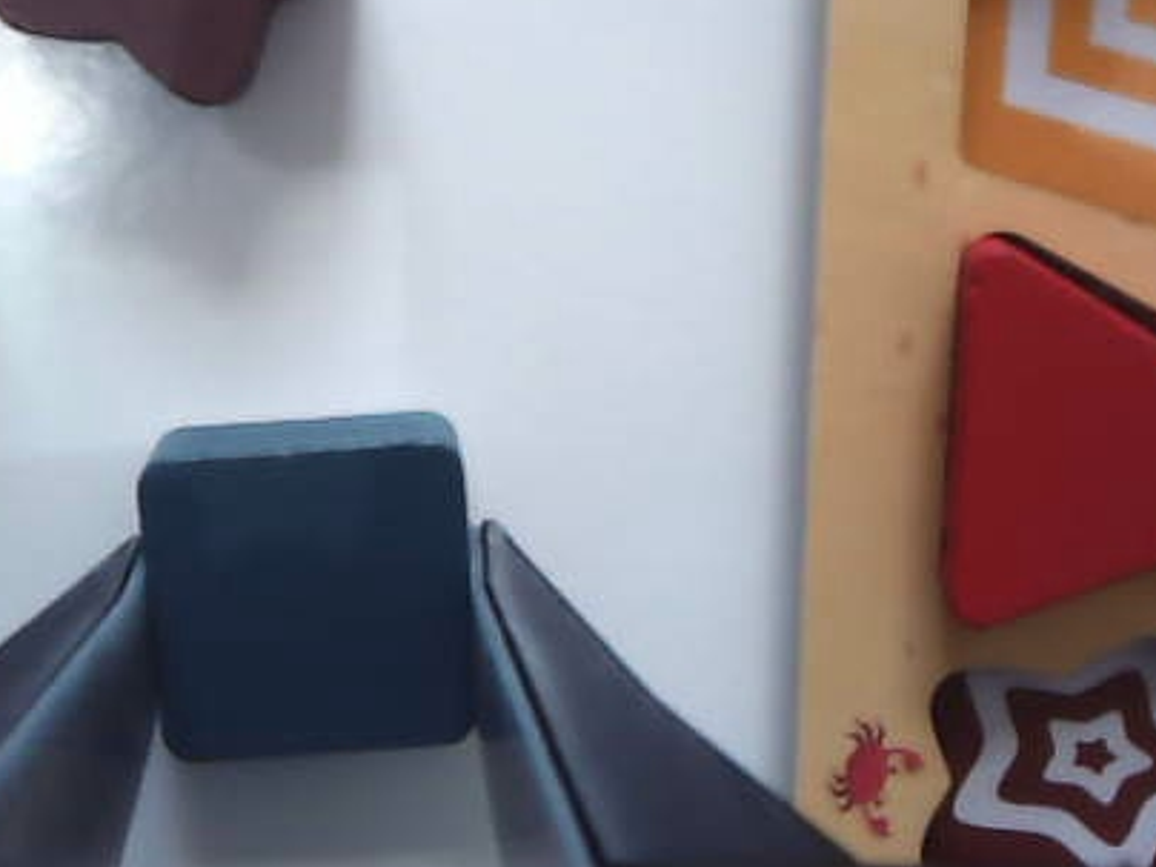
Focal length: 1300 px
Relative to the camera, the navy cube at (307,542) sits at a depth of 4.6 inches.
To grasp the navy cube at (307,542), the gripper must open about 1.1 inches.
